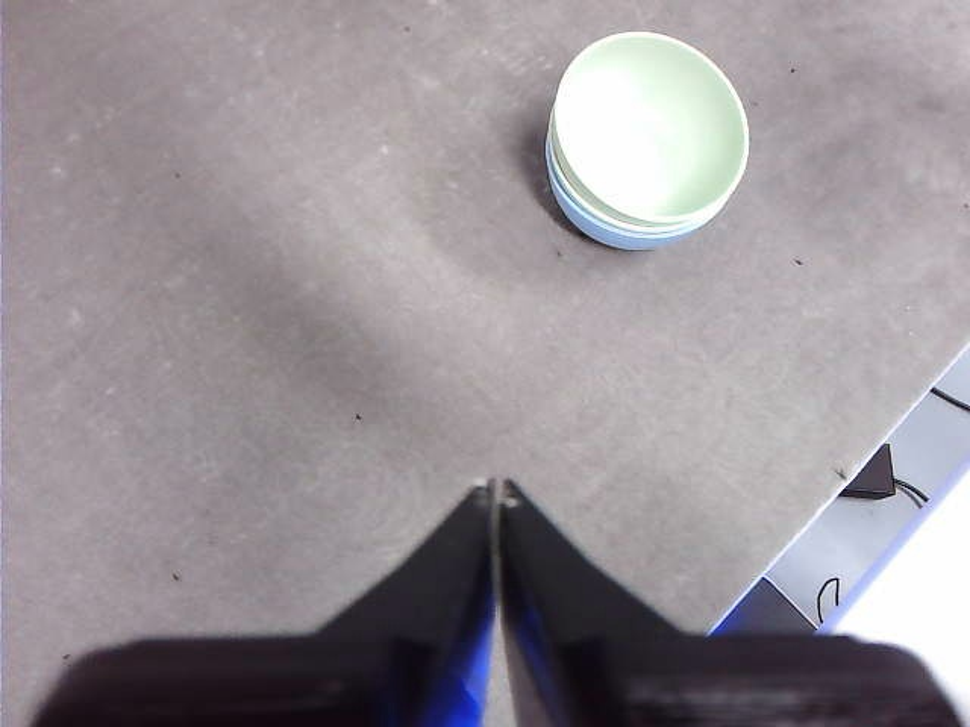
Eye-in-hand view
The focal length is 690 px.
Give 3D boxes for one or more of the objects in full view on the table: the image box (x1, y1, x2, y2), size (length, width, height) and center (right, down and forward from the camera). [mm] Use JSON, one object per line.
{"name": "blue bowl", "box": [546, 139, 696, 250], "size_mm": [120, 33, 42], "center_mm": [87, -106, 511]}

